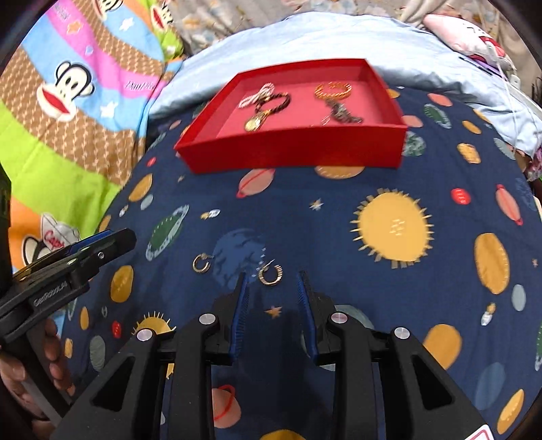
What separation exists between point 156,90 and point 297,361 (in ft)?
2.29

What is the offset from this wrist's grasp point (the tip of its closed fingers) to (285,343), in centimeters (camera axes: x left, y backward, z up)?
(-0.8, -0.1, -4.4)

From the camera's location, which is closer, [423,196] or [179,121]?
[423,196]

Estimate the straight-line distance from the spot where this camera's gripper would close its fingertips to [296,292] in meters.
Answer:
0.03

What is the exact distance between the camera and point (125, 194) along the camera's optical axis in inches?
11.64

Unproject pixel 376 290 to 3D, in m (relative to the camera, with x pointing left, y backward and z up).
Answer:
(-0.074, -0.130, -0.044)

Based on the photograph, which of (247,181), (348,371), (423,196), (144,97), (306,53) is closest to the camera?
(348,371)

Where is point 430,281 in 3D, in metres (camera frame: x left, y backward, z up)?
(-0.117, -0.119, -0.040)

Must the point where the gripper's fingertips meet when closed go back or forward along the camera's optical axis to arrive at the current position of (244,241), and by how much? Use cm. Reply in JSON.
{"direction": "forward", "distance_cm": 5.1}

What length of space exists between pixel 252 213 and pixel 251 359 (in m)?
0.12

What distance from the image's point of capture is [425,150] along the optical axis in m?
0.18

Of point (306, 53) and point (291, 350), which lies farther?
point (306, 53)

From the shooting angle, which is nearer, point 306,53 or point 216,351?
point 216,351

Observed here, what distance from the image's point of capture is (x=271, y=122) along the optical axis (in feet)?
0.88

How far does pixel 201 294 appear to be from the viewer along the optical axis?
0.544 feet

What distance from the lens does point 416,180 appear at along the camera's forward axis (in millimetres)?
162

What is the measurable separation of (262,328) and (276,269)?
0.153ft

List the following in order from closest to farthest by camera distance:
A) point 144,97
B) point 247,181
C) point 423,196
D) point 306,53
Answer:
point 423,196 < point 247,181 < point 306,53 < point 144,97

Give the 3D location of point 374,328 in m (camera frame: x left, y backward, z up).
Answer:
(-0.069, -0.118, -0.068)

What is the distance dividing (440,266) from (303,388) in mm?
134

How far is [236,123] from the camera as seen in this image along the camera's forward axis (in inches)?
11.51

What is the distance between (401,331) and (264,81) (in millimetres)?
416

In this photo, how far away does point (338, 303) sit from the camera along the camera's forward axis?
134 mm

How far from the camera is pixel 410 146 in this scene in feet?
0.61

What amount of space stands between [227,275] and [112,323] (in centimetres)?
16.3

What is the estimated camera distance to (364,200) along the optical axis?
167 millimetres

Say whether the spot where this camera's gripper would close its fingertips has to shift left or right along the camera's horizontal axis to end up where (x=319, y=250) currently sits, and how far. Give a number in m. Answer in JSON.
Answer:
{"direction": "right", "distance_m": 0.035}
